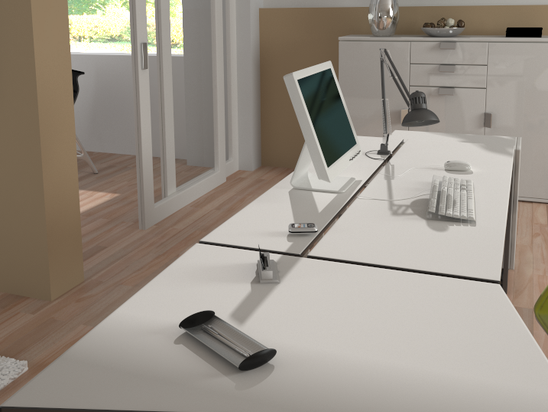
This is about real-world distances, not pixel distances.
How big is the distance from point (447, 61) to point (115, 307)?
2.76 m

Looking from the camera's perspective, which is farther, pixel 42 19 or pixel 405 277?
pixel 42 19

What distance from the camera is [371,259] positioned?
179cm

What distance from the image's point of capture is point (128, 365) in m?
1.29

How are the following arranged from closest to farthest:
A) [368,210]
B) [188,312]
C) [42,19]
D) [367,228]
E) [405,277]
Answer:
[188,312]
[405,277]
[367,228]
[368,210]
[42,19]

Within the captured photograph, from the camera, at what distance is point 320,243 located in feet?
6.25

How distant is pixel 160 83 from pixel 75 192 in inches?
45.1

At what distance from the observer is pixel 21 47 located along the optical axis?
9.36ft

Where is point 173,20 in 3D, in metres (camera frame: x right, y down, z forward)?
(-0.64, -1.18, 4.18)

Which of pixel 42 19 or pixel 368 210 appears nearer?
pixel 368 210

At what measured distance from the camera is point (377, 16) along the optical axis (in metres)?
4.63

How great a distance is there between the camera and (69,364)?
130cm

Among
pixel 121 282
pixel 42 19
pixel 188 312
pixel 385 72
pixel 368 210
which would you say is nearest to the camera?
pixel 188 312

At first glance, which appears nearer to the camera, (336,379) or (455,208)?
(336,379)

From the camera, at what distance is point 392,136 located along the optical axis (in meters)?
3.40

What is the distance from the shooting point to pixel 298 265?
175cm

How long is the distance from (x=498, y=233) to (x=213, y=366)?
1043 mm

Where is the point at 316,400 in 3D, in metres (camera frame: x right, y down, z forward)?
(0.07, 0.32, 1.19)

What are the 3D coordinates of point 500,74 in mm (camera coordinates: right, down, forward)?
(1502, -866, 4431)

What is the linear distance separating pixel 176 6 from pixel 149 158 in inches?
39.5

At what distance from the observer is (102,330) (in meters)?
1.42

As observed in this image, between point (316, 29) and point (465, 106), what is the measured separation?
1322mm

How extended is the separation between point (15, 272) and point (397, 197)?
6.23 ft
